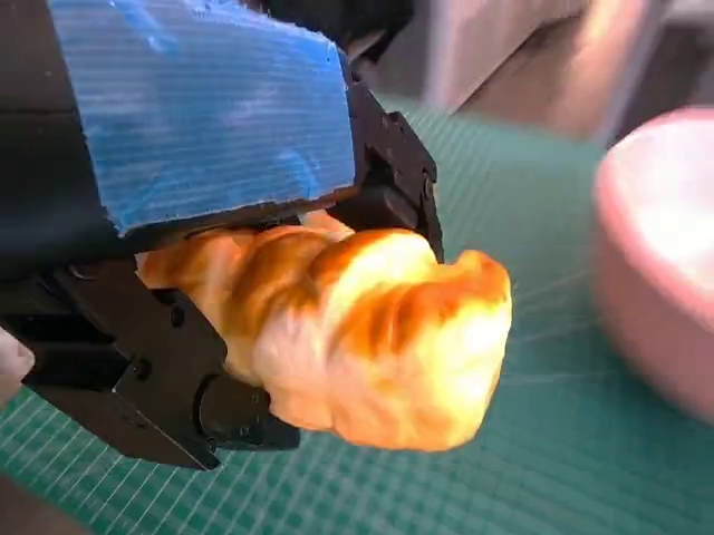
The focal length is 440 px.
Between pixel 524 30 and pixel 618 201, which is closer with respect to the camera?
pixel 618 201

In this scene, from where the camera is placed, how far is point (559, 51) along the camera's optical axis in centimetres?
203.0

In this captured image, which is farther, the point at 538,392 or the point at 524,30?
the point at 524,30

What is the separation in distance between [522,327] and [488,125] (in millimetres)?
235

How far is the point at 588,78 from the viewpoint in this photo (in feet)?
6.023

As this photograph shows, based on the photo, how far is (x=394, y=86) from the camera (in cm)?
165.6

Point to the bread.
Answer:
(368, 336)

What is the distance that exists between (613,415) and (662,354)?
4.5cm

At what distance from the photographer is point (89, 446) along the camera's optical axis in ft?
0.703

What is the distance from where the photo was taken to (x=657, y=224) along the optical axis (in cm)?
27.3

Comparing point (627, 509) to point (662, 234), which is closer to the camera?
point (627, 509)

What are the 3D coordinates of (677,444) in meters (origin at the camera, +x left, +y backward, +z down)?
(-0.157, -0.211, 0.085)

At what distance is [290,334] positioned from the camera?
3.67 inches

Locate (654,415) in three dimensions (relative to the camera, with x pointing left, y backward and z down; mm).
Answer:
(-153, -221, 74)

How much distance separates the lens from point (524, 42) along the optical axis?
2.073 m

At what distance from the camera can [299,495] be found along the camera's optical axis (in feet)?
0.651

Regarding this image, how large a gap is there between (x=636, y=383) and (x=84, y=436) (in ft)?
0.948

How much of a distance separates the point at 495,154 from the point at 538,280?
148mm
